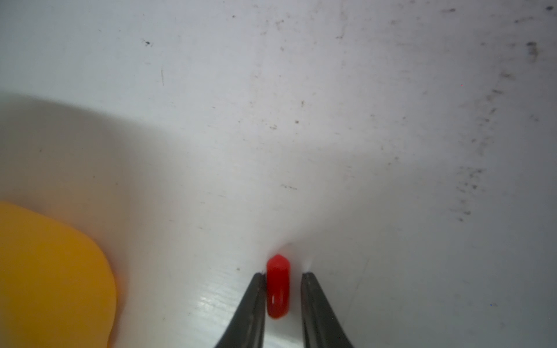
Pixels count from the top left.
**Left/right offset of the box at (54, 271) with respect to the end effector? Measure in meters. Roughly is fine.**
Left: 0.10 meters

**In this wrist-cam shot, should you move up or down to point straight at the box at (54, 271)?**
Up

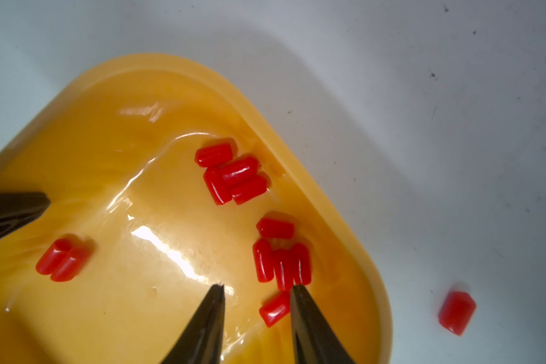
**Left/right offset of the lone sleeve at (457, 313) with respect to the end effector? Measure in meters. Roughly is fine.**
Right: 0.13 meters

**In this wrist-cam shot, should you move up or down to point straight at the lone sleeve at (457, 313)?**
Down

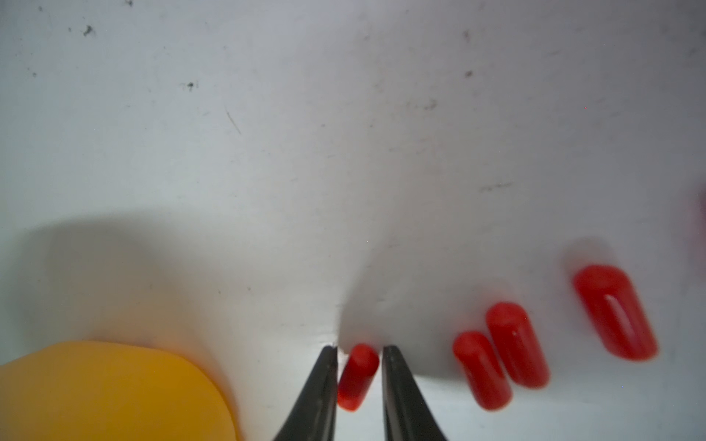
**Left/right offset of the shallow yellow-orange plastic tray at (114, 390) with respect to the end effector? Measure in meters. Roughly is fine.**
Left: 0.09 meters

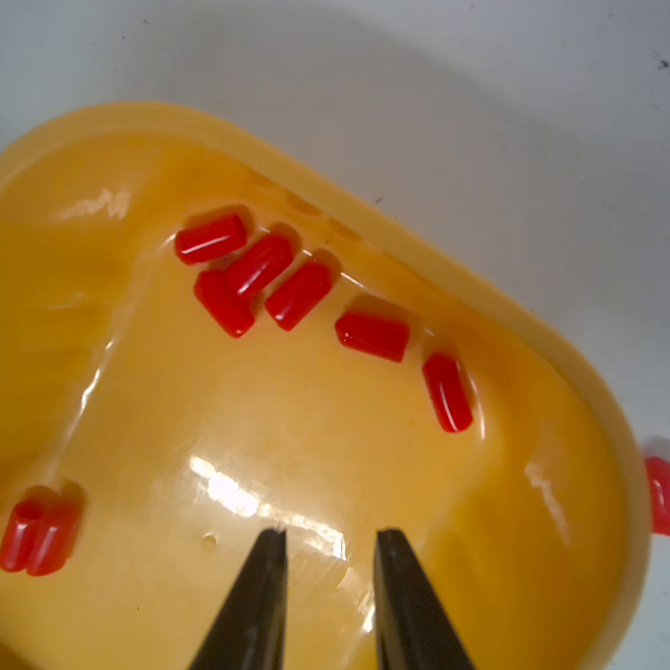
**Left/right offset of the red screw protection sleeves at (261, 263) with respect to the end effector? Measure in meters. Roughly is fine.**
Left: 0.02 meters

